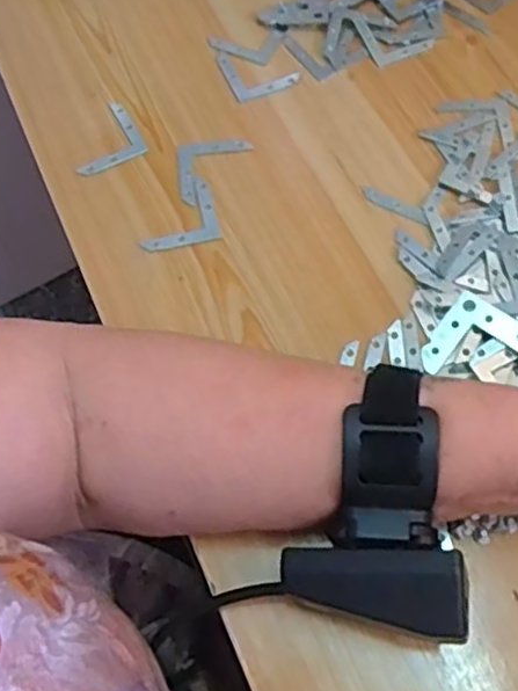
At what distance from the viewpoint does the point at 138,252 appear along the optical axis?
395mm

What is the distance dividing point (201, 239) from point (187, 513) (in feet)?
0.51

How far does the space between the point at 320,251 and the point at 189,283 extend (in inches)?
2.82

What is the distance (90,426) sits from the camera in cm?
29.2

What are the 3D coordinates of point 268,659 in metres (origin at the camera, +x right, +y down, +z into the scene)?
(0.005, 0.125, 0.314)

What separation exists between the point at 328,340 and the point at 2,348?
0.15 m

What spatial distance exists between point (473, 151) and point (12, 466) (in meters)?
0.30

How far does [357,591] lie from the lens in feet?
0.94

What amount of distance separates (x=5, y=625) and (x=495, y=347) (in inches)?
9.74

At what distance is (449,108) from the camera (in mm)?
429

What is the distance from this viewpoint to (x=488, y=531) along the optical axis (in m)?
0.33

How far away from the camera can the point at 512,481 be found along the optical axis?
0.27 metres

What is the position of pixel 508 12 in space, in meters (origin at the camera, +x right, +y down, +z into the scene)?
(0.169, -0.226, 0.473)

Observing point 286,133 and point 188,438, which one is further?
point 286,133

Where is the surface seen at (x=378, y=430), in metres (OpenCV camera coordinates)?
(0.045, 0.030, 0.277)

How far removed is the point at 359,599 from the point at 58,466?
0.12m

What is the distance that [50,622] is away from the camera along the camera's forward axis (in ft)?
0.67

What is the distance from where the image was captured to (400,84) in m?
0.44

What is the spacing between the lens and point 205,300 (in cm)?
38.5
